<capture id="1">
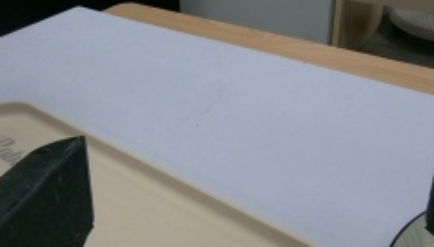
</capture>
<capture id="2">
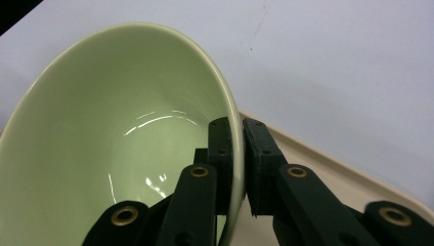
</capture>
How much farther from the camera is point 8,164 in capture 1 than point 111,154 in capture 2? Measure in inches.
7.9
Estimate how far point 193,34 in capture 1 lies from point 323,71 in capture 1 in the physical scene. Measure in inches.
8.5
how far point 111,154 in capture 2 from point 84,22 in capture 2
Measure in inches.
10.9
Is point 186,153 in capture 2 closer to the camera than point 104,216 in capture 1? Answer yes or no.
yes
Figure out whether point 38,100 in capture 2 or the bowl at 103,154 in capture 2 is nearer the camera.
point 38,100 in capture 2
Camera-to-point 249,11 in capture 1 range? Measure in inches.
62.7
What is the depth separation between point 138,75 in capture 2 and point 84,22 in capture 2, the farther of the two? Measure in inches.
8.3
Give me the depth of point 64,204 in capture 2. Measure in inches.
4.5
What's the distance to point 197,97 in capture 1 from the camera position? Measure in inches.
15.9
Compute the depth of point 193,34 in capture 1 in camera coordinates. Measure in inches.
22.6
